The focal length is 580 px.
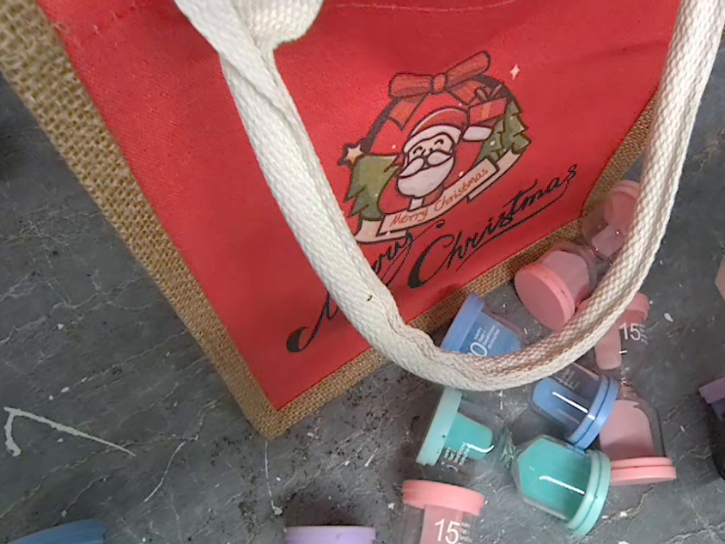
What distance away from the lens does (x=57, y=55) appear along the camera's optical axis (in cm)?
15.0

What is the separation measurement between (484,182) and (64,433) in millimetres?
253

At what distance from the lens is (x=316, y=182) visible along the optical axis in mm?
163

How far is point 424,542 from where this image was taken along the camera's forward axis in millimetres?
280

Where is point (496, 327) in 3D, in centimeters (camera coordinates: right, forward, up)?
(8.0, 32.7, -3.0)

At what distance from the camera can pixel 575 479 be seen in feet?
0.946

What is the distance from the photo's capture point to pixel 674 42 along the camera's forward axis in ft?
0.562

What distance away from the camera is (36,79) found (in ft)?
0.493

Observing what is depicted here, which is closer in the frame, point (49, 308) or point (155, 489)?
point (155, 489)

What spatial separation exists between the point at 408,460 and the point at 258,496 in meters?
0.083

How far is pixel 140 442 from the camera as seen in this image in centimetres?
33.2

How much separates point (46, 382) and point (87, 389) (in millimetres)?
21

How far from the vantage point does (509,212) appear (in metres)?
0.299

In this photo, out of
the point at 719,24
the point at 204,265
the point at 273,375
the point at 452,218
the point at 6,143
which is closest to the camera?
the point at 719,24

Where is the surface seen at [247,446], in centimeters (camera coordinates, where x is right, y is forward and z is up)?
(-6.0, 33.1, -9.2)

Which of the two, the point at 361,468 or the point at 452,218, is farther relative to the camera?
the point at 361,468

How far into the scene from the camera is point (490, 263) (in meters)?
0.348

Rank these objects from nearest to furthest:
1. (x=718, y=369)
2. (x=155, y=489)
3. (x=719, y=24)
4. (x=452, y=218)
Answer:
(x=719, y=24) → (x=452, y=218) → (x=155, y=489) → (x=718, y=369)

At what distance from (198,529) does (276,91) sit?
24.5cm

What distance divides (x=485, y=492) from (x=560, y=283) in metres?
0.124

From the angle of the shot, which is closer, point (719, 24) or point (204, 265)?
point (719, 24)

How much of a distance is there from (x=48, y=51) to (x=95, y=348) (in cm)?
23.3

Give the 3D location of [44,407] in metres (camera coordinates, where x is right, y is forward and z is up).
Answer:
(-0.164, 0.339, -0.070)
